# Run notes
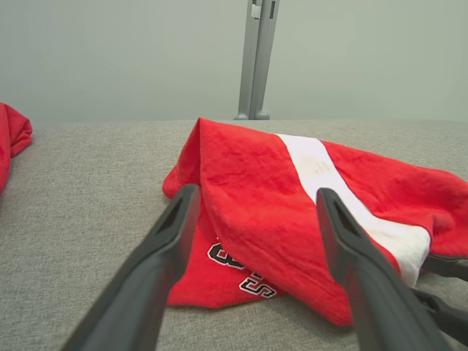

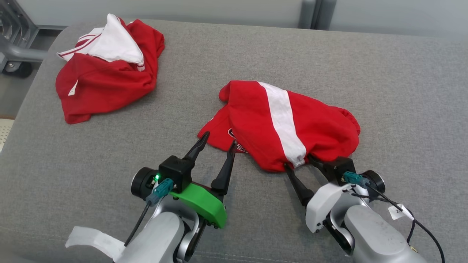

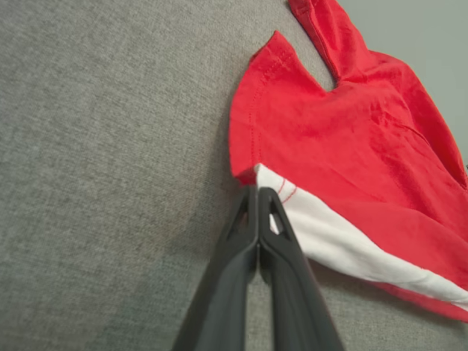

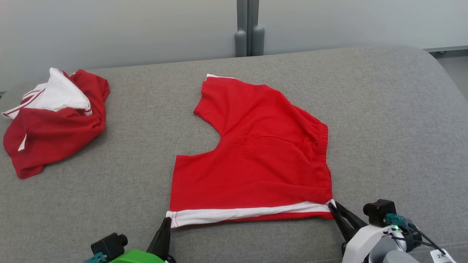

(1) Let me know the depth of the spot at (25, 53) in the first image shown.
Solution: 0.513 m.
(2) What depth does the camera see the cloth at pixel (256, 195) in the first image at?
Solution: 0.205 m.
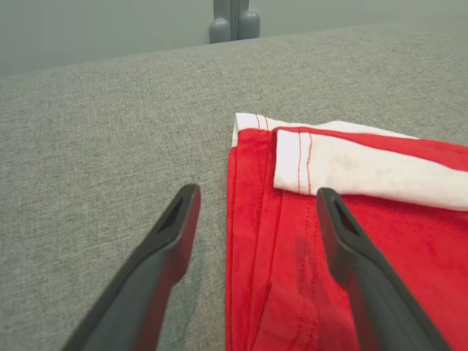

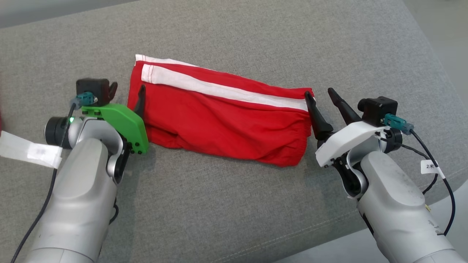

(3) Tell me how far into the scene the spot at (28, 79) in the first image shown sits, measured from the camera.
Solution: 0.538 m.
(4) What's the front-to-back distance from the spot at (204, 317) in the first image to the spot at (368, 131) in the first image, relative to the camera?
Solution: 0.242 m.
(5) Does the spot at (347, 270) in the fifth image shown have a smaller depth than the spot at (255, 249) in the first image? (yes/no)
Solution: Yes.
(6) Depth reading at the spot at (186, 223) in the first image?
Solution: 0.092 m.
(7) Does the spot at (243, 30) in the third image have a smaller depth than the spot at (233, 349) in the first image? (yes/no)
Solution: No.
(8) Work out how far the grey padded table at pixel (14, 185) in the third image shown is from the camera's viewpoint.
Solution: 0.089 m.
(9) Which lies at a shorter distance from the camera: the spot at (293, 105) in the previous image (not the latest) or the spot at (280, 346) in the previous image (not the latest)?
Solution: The spot at (280, 346) in the previous image (not the latest).
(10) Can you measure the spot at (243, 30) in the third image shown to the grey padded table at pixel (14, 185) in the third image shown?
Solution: 0.160 m.
